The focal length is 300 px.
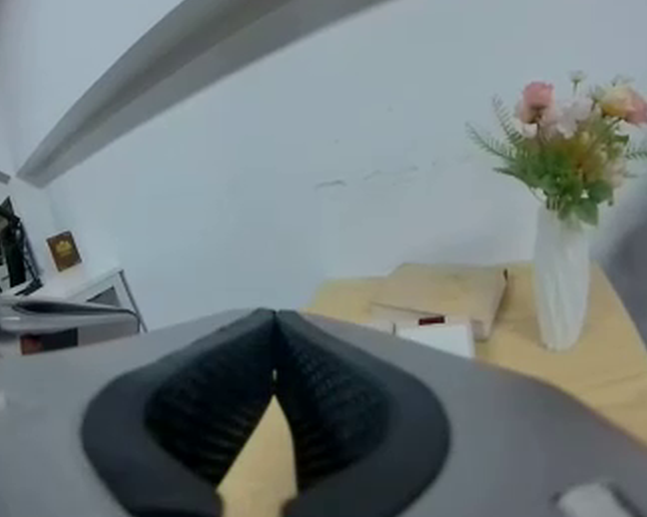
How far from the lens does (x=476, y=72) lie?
0.481m

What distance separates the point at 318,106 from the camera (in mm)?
632

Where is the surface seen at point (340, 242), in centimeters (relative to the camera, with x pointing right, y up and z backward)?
(4.4, 4.0, -78.5)

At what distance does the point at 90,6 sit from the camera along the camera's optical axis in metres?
0.556

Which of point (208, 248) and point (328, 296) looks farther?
point (208, 248)

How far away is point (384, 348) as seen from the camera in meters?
0.096

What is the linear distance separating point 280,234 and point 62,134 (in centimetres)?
129.2

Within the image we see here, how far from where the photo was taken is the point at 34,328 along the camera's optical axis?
149 millimetres

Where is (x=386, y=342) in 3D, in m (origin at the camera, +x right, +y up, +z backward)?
(0.020, -0.027, -0.100)

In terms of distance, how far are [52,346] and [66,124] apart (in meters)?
1.409

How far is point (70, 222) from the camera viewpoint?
1.585 meters

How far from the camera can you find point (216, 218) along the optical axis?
3.074 feet

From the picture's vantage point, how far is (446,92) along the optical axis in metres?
0.521

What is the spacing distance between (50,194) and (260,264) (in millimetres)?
1909

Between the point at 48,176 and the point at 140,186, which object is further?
the point at 48,176

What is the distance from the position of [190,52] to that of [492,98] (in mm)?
803

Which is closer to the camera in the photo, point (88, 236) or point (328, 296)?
point (328, 296)
